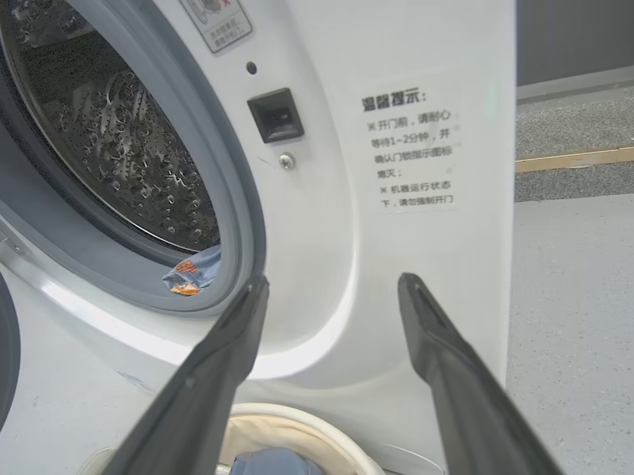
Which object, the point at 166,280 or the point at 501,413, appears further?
the point at 166,280

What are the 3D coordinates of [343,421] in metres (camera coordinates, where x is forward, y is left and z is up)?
(0.345, -0.029, -0.204)

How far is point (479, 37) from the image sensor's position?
0.106 m

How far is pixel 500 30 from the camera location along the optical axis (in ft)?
0.340

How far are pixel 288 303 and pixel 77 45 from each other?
0.556 m

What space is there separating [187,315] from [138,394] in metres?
0.583

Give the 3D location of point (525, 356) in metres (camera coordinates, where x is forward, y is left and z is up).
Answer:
(0.536, -0.366, -0.209)

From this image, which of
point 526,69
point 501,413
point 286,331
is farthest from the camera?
point 526,69

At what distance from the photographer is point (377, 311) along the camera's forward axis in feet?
0.679

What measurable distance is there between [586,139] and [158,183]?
0.989 meters

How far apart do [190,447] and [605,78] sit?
1349 mm

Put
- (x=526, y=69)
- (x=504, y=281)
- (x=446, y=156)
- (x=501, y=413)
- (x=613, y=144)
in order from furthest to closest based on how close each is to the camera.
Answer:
(x=526, y=69) → (x=613, y=144) → (x=504, y=281) → (x=446, y=156) → (x=501, y=413)

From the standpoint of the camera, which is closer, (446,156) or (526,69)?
(446,156)

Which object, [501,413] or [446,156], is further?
[446,156]

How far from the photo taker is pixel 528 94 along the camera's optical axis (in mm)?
1029

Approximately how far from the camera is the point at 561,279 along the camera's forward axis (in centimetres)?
63.2

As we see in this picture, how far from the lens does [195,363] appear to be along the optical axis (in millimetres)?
77

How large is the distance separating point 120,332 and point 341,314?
373 mm

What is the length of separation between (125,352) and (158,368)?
0.189 ft

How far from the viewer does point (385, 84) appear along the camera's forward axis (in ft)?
0.408

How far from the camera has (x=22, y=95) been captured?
385 millimetres

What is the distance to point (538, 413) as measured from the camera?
45.8 centimetres

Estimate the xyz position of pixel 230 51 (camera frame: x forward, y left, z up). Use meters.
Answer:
(0.161, 0.041, 0.087)
